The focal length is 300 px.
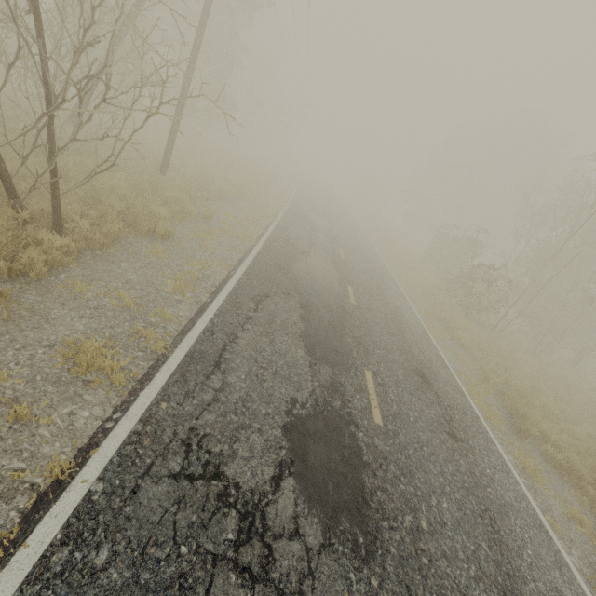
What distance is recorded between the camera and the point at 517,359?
13.8 metres

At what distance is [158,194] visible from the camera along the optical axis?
9727mm

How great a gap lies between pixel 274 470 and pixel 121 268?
484 cm

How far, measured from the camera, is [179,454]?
133 inches

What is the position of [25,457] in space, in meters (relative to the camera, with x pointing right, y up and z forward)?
(-2.62, -1.54, 2.87)

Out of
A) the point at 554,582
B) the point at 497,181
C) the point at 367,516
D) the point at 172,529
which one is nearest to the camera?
the point at 172,529

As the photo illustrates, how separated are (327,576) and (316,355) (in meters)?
3.63

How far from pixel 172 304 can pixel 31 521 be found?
3.80 metres

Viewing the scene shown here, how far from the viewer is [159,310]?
17.7 ft

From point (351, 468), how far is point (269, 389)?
5.43ft

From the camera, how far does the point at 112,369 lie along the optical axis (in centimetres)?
400

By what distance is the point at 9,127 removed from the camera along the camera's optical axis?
8547 mm

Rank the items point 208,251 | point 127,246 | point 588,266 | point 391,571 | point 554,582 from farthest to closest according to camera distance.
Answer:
1. point 588,266
2. point 208,251
3. point 127,246
4. point 554,582
5. point 391,571

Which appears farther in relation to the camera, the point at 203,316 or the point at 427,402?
the point at 427,402

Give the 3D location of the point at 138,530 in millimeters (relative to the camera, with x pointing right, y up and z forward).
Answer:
(-1432, -2083, 2672)

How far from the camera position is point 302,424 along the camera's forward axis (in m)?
4.52

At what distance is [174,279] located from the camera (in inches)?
259

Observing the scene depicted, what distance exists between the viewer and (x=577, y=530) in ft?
19.9

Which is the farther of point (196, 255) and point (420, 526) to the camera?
point (196, 255)

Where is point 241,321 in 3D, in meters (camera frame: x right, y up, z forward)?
(-1.15, -0.49, 6.11)

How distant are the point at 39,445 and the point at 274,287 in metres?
5.79

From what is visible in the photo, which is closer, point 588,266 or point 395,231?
point 588,266
